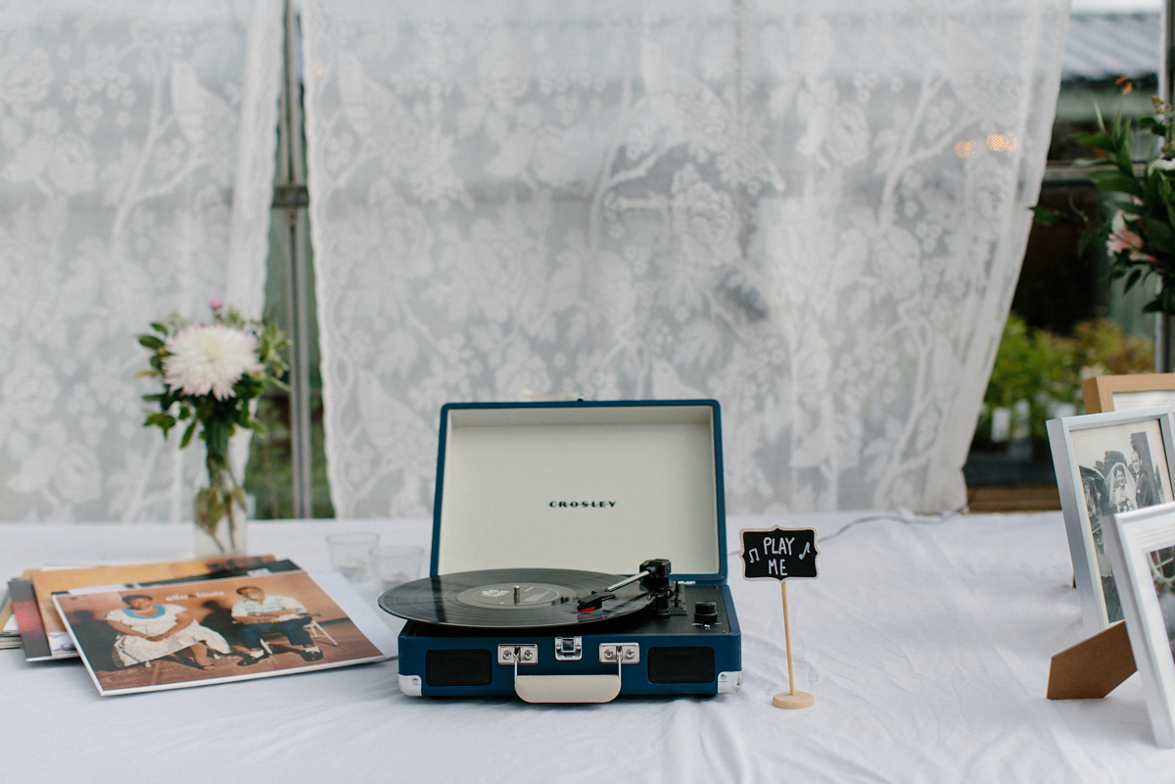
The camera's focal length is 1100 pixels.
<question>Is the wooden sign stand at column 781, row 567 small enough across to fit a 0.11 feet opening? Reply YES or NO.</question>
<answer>NO</answer>
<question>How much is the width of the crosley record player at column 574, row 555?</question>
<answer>1 foot</answer>
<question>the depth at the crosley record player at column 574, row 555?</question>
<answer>4 feet</answer>
